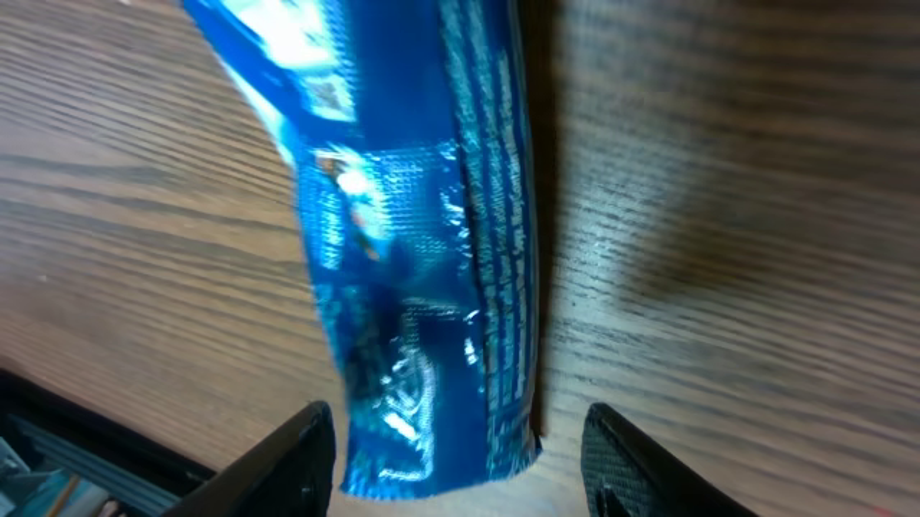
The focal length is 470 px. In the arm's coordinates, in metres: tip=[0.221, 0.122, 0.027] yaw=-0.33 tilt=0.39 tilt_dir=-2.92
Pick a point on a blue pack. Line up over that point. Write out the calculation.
Blue pack: pixel (378, 81)
Where the gripper would land: (464, 404)
Gap right in the image ≈ -0.016 m
Gap up in the image ≈ 0.064 m
Image right, in the arm's axes = (cos(yaw), sin(yaw)) = (cos(-0.33), sin(-0.33)) = (0.946, -0.324)
Image up, in the arm's axes = (-sin(yaw), cos(yaw)) = (0.324, 0.946)
Move = gap right × image right + gap up × image up = -0.016 × (0.946, -0.324) + 0.064 × (0.324, 0.946) = (0.006, 0.066) m
Goal = tip + move = (0.221, 0.122) + (0.006, 0.066) = (0.227, 0.188) m
Distance to move = √(0.006² + 0.066²) = 0.066 m
Already lined up (within 0.02 m)? 0.066 ≥ 0.02, so no
